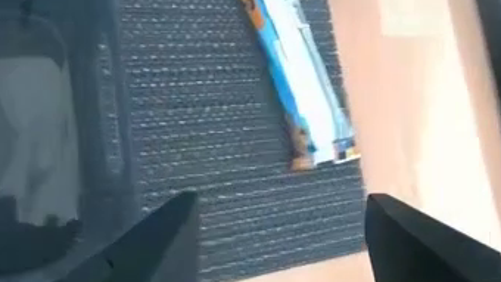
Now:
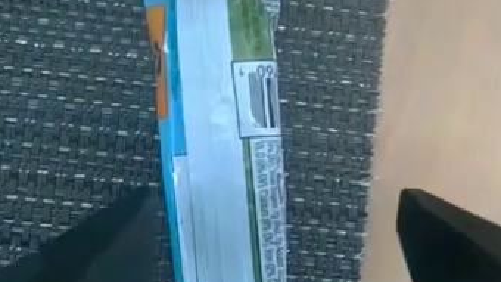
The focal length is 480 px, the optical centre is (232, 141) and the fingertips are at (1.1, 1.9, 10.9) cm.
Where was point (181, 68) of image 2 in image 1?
[266, 3]
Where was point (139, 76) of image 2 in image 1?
[232, 16]
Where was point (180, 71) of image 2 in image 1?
[265, 5]
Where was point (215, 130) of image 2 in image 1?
[288, 27]
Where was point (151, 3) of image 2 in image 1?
out of view
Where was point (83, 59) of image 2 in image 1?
[204, 12]
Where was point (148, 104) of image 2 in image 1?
[240, 29]
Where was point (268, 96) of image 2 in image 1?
[300, 12]
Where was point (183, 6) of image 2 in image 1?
out of view
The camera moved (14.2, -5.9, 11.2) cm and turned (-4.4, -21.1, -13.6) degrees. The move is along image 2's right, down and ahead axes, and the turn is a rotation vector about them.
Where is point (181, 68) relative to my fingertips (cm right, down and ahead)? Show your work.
In image 1: (266, 3)
Lens distortion: small
With the camera's turn undone = (266, 3) rotated by (4.4, 21.1, 13.6) degrees = (502, -20)
Disparity in x = 502 − 181 = 321 px
Pixels from centre = 502 − 232 = 270 px
Depth = (focal length × move right − pixels from centre × move ahead) ÷ disparity = (480 × 14.2 − 270 × 11.2) ÷ 321 = (6816 − 3024) ÷ 321 = 3792 ÷ 321 = 11.8 cm
Right of the camera = (x − centre x) × depth ÷ focal length = (181 − 232) × 11.8 ÷ 480 = -1.3 cm
Down from the camera = (y − centre y) × depth ÷ focal length = (68 − 141) × 11.8 ÷ 480 = -1.8 cm
Offset = (right, down, depth) − fingertips = (-1.3, -1.8, 11.8) − (1.1, 1.9, 10.9) = (-2.4, -3.7, 0.9) cm
Between the fingers? no
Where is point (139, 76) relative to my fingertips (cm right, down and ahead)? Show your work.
In image 1: (232, 16)
Lens distortion: small
With the camera's turn undone = (232, 16) rotated by (4.4, 21.1, 13.6) degrees = (457, -10)
Disparity in x = 457 − 139 = 318 px
Pixels from centre = 457 − 232 = 225 px
Depth = (focal length × move right − pixels from centre × move ahead) ÷ disparity = (480 × 14.2 − 225 × 11.2) ÷ 318 = (6816 − 2520) ÷ 318 = 4296 ÷ 318 = 13.5 cm
Right of the camera = (x − centre x) × depth ÷ focal length = (139 − 232) × 13.5 ÷ 480 = -2.6 cm
Down from the camera = (y − centre y) × depth ÷ focal length = (76 − 141) × 13.5 ÷ 480 = -1.8 cm
Offset = (right, down, depth) − fingertips = (-2.6, -1.8, 13.5) − (1.1, 1.9, 10.9) = (-3.7, -3.7, 2.6) cm
Between the fingers? no
